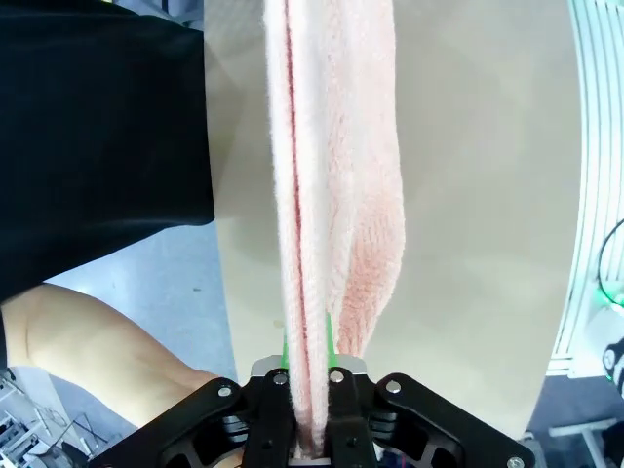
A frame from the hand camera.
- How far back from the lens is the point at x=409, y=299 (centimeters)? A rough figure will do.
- It's about 55 cm away.
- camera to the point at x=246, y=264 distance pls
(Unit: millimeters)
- It's about 607 mm away.
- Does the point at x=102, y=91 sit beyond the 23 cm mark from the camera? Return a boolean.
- True
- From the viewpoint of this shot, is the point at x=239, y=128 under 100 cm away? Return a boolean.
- True
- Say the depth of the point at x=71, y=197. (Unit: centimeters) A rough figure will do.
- Roughly 35 cm from the viewpoint.
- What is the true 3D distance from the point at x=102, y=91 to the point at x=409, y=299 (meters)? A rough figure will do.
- About 0.53 m.
